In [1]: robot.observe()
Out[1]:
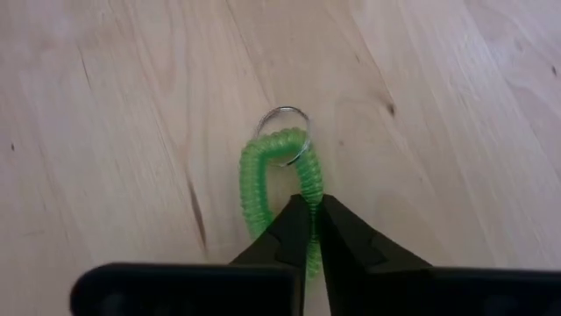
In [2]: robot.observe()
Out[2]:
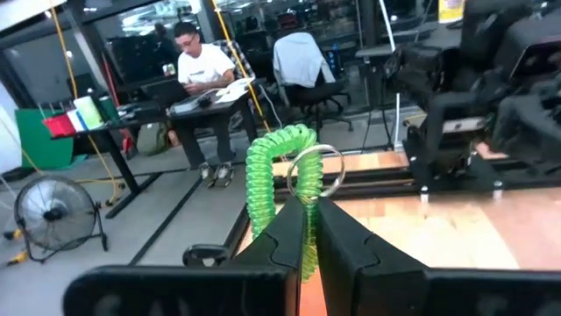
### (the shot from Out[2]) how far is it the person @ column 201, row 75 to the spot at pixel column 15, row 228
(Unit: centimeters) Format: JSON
{"result_cm": 219.6}

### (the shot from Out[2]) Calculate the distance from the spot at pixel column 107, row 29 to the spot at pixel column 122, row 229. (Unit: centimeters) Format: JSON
{"result_cm": 263.8}

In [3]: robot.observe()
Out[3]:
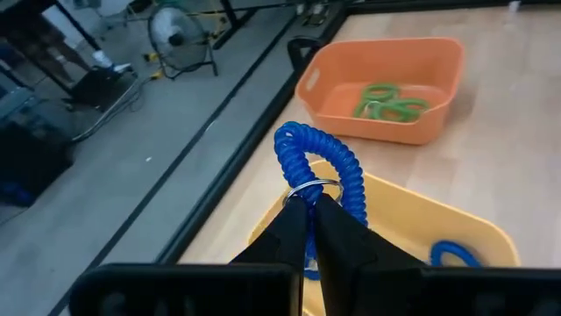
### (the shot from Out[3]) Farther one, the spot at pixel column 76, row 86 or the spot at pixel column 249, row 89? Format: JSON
{"result": "spot at pixel column 76, row 86"}

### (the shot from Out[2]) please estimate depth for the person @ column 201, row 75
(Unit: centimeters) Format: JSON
{"result_cm": 242.5}

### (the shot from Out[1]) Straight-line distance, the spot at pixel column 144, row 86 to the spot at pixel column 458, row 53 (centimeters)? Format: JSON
{"result_cm": 14.2}

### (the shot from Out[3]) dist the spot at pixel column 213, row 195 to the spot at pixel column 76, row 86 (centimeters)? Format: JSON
{"result_cm": 310.0}

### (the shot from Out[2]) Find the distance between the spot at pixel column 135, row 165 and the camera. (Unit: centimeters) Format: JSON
{"result_cm": 358.8}

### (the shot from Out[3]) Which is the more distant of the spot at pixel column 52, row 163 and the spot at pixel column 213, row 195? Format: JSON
{"result": "spot at pixel column 52, row 163"}

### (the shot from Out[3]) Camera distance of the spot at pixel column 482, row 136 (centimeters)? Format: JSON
{"result_cm": 36.4}

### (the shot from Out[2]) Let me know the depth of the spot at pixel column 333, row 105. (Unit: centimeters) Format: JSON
{"result_cm": 357.7}

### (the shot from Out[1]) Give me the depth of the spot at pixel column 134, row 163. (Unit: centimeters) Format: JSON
{"result_cm": 12.1}

